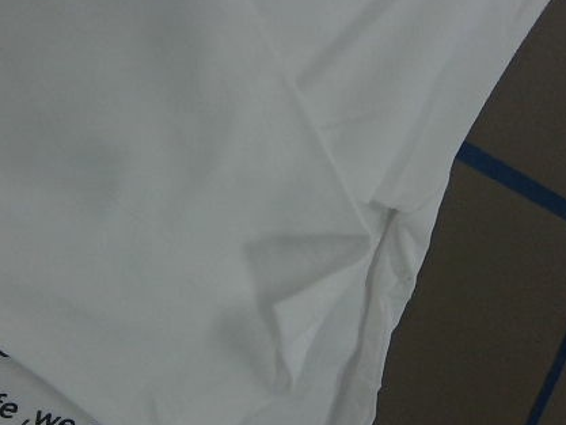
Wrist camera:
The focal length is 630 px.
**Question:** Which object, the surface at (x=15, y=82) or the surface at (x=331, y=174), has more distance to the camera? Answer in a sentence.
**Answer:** Of the surface at (x=15, y=82) and the surface at (x=331, y=174), the one sitting further away is the surface at (x=331, y=174).

